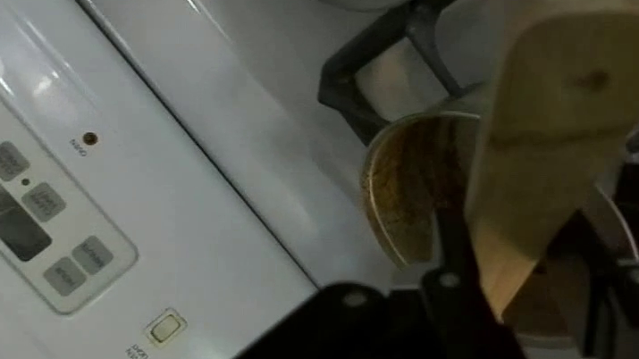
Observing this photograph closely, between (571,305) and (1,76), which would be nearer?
(571,305)

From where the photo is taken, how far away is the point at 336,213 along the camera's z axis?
1.659ft

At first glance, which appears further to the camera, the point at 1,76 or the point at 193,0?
the point at 193,0

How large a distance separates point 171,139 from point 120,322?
113 mm

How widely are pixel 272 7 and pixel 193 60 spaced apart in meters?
0.069

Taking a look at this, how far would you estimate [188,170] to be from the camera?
0.420 meters

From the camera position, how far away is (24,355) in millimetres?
385

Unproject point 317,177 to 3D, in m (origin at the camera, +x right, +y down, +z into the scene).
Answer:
(-0.001, -0.002, 0.506)

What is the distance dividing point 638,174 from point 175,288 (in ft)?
0.887

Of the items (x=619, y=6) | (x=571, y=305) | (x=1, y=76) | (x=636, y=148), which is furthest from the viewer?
(x=1, y=76)

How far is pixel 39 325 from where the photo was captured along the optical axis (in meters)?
0.386

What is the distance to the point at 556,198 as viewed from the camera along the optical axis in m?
0.139

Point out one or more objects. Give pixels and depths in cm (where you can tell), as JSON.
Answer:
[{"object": "pot", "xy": [404, 188], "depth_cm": 41.1}, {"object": "spoon", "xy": [577, 70]}]

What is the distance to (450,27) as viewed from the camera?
392mm

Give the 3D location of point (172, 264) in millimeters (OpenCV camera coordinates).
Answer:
(-88, 51, 409)

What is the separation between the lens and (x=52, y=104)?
399mm

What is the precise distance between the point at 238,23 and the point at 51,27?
0.132m

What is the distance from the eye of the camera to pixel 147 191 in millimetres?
410
